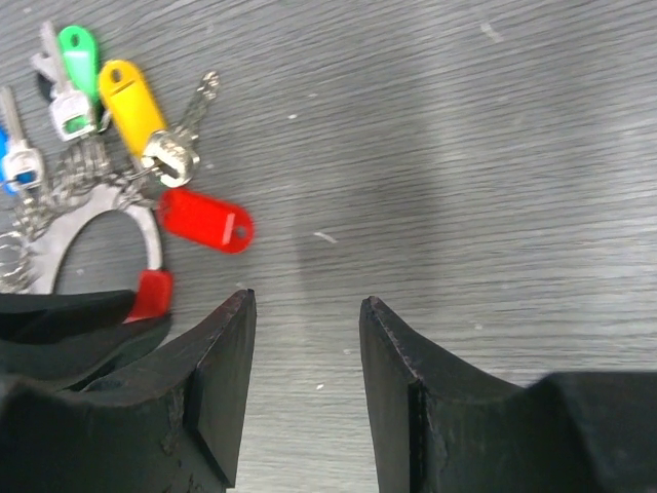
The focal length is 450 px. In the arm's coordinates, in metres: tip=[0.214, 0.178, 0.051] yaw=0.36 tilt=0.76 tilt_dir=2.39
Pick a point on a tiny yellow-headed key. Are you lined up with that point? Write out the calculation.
Tiny yellow-headed key: at (125, 91)
Where the gripper would land, going straight down: (345, 275)
Offset right in the image ≈ -0.100 m
Offset up in the image ≈ 0.077 m
Image right, in the arm's axes = (cos(yaw), sin(yaw)) = (cos(0.36), sin(0.36)) = (0.936, 0.352)
Image up, in the arm's axes = (-sin(yaw), cos(yaw)) = (-0.352, 0.936)
Move = offset right × image right + offset up × image up = -0.100 × (0.936, 0.352) + 0.077 × (-0.352, 0.936) = (-0.121, 0.037) m
New position = tip + move = (0.214, 0.178) + (-0.121, 0.037) = (0.093, 0.215) m
Distance to move = √((-0.121)² + 0.037²) = 0.127 m
Lined up (within 0.02 m)? 0.127 ≥ 0.02, so no
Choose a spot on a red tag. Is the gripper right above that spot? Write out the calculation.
Red tag: at (200, 218)
Where the gripper would land, going straight down: (345, 275)
Offset right in the image ≈ -0.067 m
Offset up in the image ≈ 0.022 m
Image right, in the arm's axes = (cos(yaw), sin(yaw)) = (cos(0.36), sin(0.36)) = (0.936, 0.352)
Image up, in the arm's axes = (-sin(yaw), cos(yaw)) = (-0.352, 0.936)
Move = offset right × image right + offset up × image up = -0.067 × (0.936, 0.352) + 0.022 × (-0.352, 0.936) = (-0.070, -0.003) m
New position = tip + move = (0.214, 0.178) + (-0.070, -0.003) = (0.144, 0.175) m
Distance to move = √((-0.070)² + (-0.003)²) = 0.070 m
Lined up (within 0.02 m)? 0.070 ≥ 0.02, so no
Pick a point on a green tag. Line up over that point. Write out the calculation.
Green tag: at (76, 40)
Where the gripper would land, going straight down: (345, 275)
Offset right in the image ≈ -0.128 m
Offset up in the image ≈ 0.102 m
Image right, in the arm's axes = (cos(yaw), sin(yaw)) = (cos(0.36), sin(0.36)) = (0.936, 0.352)
Image up, in the arm's axes = (-sin(yaw), cos(yaw)) = (-0.352, 0.936)
Move = offset right × image right + offset up × image up = -0.128 × (0.936, 0.352) + 0.102 × (-0.352, 0.936) = (-0.156, 0.050) m
New position = tip + move = (0.214, 0.178) + (-0.156, 0.050) = (0.058, 0.228) m
Distance to move = √((-0.156)² + 0.050²) = 0.164 m
Already lined up (within 0.02 m)? 0.164 ≥ 0.02, so no
